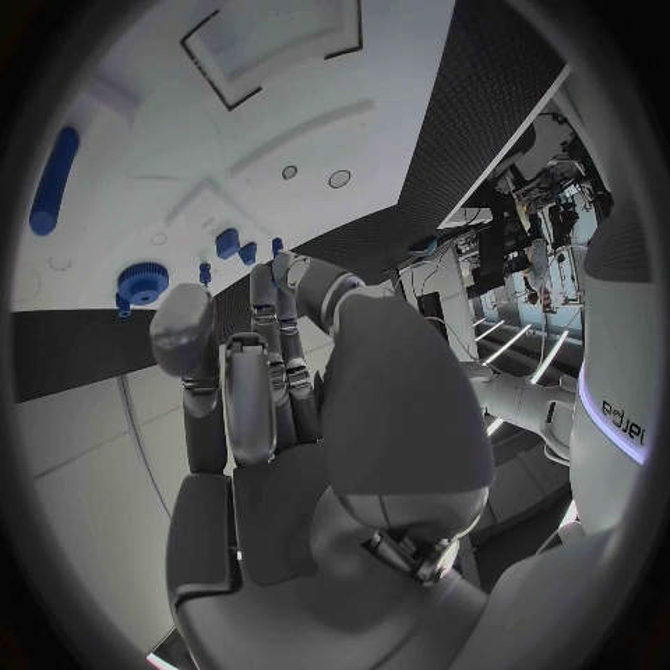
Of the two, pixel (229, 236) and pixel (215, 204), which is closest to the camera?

pixel (215, 204)

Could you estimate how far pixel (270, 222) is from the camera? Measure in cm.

19.1 cm

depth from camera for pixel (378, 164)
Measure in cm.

15.9 cm

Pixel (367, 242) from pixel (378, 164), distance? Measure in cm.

24.5 cm

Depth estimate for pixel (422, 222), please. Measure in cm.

37.7 cm

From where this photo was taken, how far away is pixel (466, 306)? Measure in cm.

122.7 cm

